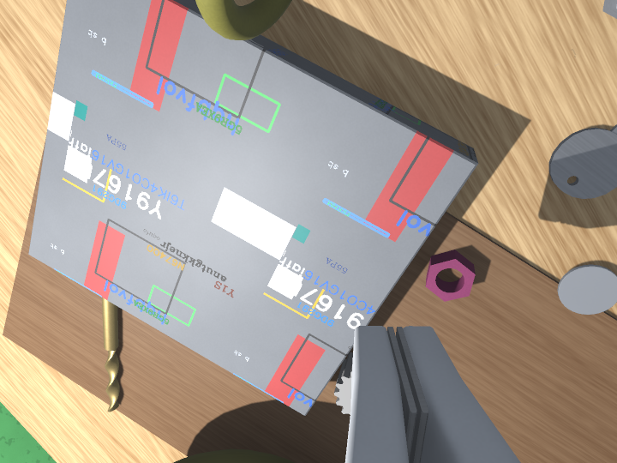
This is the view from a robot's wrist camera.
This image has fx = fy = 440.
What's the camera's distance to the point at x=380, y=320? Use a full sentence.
Along the camera's viewing axis, the point at x=380, y=320 is 225 mm out.
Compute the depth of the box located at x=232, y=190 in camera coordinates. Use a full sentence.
From the lens, the box located at x=232, y=190 is about 188 mm away.
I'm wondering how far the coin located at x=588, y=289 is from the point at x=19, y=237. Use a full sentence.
The actual distance between the point at x=19, y=237 and the coin located at x=588, y=289 is close to 316 mm.
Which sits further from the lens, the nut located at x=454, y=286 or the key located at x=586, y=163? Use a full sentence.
Between the nut located at x=454, y=286 and the key located at x=586, y=163, the one that lies farther from the camera is the nut.
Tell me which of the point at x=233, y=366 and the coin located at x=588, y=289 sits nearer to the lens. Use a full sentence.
Between the point at x=233, y=366 and the coin located at x=588, y=289, the one that comes first in depth is the coin located at x=588, y=289.
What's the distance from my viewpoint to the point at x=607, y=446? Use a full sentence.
The point at x=607, y=446 lies at roughly 217 mm from the camera.
